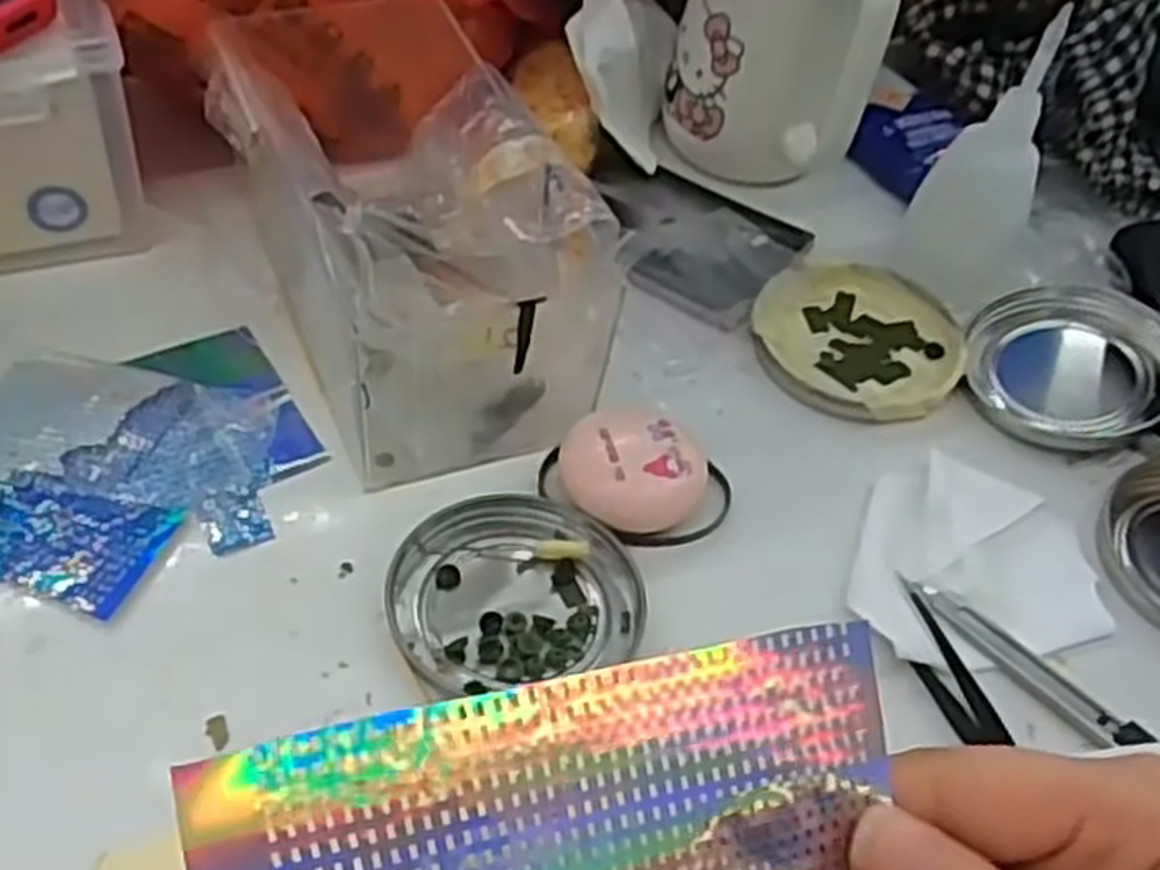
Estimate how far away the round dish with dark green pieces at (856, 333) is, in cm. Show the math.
Edge pixels: (750, 334), (963, 334)
Actual size ≈ 8.3 cm
Size in the image = 963 - 750 = 213 px
Focal length ≈ 1120 px
Depth = focal length * actual size / size in the image = 1120 * 8.3 / 213 = 43.6 cm
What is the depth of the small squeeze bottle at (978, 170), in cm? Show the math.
Edge pixels: (1061, 8), (1020, 288)
Actual size ≈ 10.7 cm
Size in the image = sqrt((1061 - 1020)^2 + (288 - 8)^2) = 283 px
Depth = focal length * actual size / size in the image = 1120 * 10.7 / 283 = 42.3 cm
